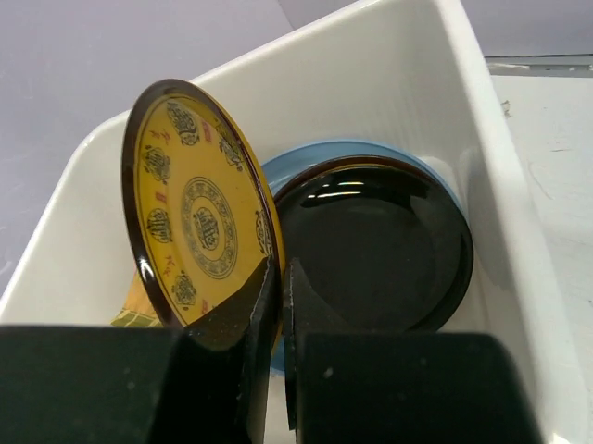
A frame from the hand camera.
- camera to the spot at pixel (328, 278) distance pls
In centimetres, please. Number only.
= 26.3
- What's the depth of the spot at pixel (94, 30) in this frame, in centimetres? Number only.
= 35.2
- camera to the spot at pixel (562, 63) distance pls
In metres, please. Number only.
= 0.356
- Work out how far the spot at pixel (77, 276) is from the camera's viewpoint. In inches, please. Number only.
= 12.4
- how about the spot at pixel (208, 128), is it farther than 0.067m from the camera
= Yes.
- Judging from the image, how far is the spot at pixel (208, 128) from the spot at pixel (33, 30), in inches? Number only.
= 11.0
